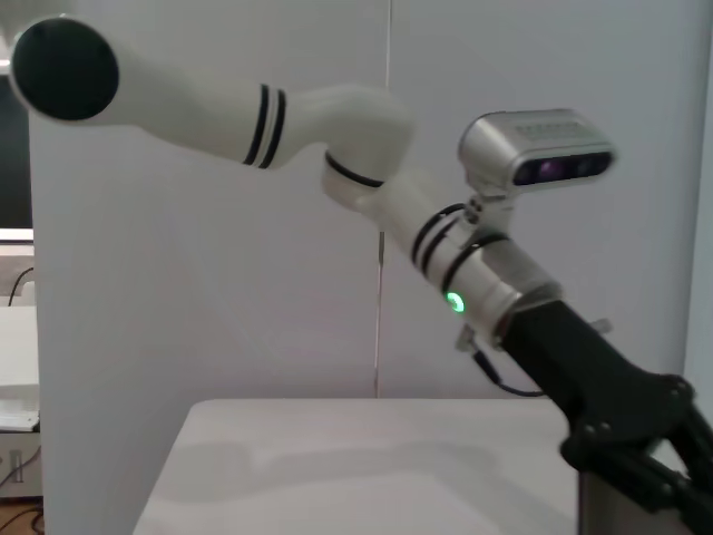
Give me the range from the camera to point (x=374, y=231). (Unit: centimeters) Roughly is fine. Return JSON.
=> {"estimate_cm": 72}
I want to know how far point (x=76, y=259) is from the camera. (Unit: centimeters) Roughly is fine. Return JSON.
=> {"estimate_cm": 69}
Checking: how far is point (x=291, y=426) from my camera right now, in centimeters? Roughly is fine. Return JSON.
=> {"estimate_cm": 64}
Does point (x=38, y=162) or point (x=619, y=297) sit farther from the camera? Return JSON.
=> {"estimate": "point (x=619, y=297)"}
I want to know how far point (x=134, y=236) is from the camera. (Unit: centimeters) Roughly is fine. Return JSON.
=> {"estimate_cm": 69}
